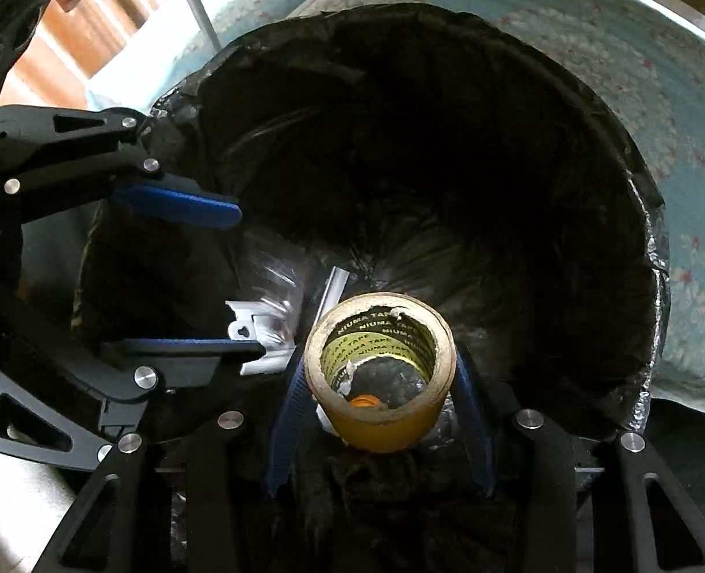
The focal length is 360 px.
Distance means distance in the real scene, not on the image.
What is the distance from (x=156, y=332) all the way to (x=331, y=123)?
0.489 feet

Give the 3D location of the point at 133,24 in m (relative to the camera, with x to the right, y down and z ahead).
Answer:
(-0.691, -0.763, 0.687)

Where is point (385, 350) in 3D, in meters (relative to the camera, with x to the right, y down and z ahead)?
(0.013, 0.027, 0.145)

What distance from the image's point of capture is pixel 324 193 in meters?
0.23

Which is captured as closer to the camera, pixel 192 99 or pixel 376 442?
pixel 376 442

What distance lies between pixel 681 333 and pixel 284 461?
0.30m

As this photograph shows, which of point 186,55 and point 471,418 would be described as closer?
point 471,418

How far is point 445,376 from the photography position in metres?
0.10

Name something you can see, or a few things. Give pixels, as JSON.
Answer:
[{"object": "brown tape roll", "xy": [388, 411]}]

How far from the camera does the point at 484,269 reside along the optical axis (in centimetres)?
22.6

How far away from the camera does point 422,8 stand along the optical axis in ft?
0.34

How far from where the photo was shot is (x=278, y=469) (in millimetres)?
74

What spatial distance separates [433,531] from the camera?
0.10 m

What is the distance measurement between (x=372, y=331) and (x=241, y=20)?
0.52 m

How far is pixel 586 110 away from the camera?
0.09m

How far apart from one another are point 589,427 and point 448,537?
0.06 meters

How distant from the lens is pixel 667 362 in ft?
0.65

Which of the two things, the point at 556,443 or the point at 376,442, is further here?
the point at 376,442
